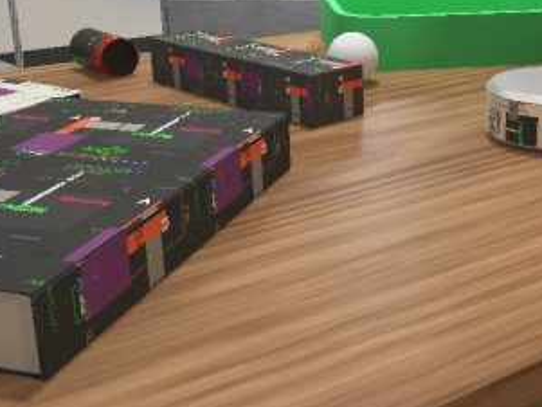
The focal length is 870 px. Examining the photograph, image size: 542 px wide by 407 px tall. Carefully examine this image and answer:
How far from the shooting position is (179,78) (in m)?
0.671

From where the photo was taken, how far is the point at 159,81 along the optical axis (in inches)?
27.36

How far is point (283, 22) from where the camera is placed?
170.5 cm

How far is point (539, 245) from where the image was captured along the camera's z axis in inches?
14.84

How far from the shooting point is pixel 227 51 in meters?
0.628

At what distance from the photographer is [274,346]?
31.5 centimetres

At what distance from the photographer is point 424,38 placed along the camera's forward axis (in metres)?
0.697

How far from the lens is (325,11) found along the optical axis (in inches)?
31.87

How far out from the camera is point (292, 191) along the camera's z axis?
1.500ft
